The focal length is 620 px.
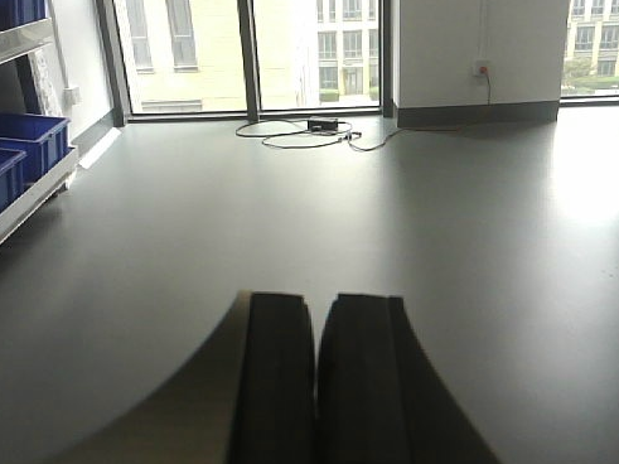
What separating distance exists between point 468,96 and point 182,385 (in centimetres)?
356.8

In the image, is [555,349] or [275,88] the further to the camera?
[275,88]

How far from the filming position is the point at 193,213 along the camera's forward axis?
2.514m

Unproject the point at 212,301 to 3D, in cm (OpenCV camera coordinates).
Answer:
(-29.0, 21.0, 187.8)

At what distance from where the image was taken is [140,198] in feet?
8.898

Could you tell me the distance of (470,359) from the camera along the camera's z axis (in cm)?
157.1

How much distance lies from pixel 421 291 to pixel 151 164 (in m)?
1.777

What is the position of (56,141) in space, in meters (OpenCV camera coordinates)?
(-0.992, -0.354, 2.419)

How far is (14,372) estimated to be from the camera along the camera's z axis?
63.35 inches

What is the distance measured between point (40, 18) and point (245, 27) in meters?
1.413

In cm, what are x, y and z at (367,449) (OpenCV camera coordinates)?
(0.8, 2.8, 8.2)

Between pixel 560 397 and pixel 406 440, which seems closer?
pixel 406 440

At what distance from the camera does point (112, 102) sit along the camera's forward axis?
12.437 ft

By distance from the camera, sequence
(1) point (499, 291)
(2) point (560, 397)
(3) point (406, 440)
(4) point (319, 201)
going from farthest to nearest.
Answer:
(4) point (319, 201), (1) point (499, 291), (2) point (560, 397), (3) point (406, 440)

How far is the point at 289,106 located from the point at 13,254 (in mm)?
2022

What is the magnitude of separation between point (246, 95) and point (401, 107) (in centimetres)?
95.9

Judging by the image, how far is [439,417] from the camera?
88mm

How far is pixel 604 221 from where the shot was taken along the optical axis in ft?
7.420

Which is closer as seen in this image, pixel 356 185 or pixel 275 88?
pixel 356 185

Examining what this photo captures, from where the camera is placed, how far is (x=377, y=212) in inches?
95.92

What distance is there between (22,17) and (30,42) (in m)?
0.100

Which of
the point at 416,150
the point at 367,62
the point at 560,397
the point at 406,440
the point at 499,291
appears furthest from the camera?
the point at 367,62

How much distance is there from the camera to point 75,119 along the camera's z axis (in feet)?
10.660
